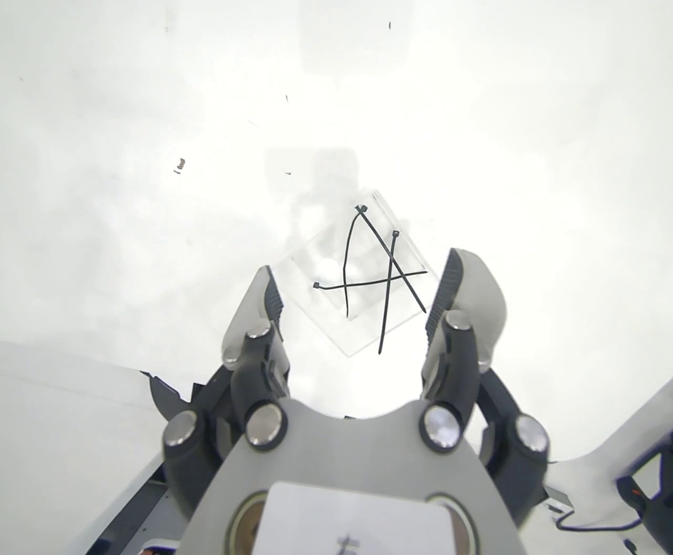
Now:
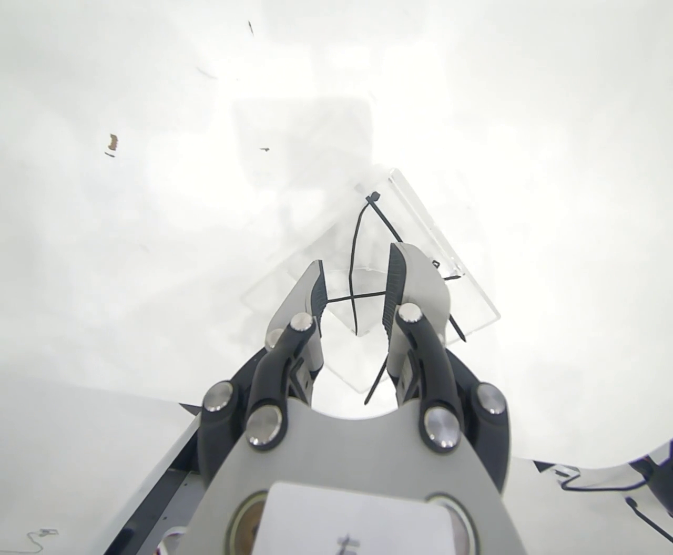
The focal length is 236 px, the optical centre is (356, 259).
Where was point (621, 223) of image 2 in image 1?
[540, 235]
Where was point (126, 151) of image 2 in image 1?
[188, 170]
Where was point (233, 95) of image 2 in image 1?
[269, 138]
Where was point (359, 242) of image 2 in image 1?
[352, 241]
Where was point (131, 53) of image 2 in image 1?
[204, 108]
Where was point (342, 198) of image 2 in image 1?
[339, 209]
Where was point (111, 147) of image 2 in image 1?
[179, 167]
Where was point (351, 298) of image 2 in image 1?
[344, 287]
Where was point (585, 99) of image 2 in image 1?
[502, 150]
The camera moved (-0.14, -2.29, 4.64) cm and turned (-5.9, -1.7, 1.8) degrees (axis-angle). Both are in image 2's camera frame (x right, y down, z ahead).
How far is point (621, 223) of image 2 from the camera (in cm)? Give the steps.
Same point in image 1: (540, 235)
Lens distortion: small
Corrected for the turn = (540, 235) rotated by (5.9, 1.7, -1.8) degrees = (554, 203)
Shift in x = 554 - 621 = -67 px
Pixels from centre = 554 - 356 = 198 px
Depth = (focal length · move right - pixels from centre · move ahead) / shift = (236 · (-0.14) - 198 · 4.64) / (-67) = (-33.04 - 918.72) / (-67) = -951.76 / (-67) = 14.2 cm
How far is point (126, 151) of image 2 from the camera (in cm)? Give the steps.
Same point in image 1: (188, 170)
Lens distortion: small
Corrected for the turn = (188, 170) rotated by (5.9, 1.7, -1.8) degrees = (188, 149)
Shift in x = 188 - 126 = 62 px
Pixels from centre = 188 - 356 = -168 px
Depth = (focal length · move right - pixels from centre · move ahead) / shift = (236 · (-0.14) - (-168) · 4.64) / 62 = (-33.04 - (-779.52)) / 62 = 746.48 / 62 = 12.0 cm
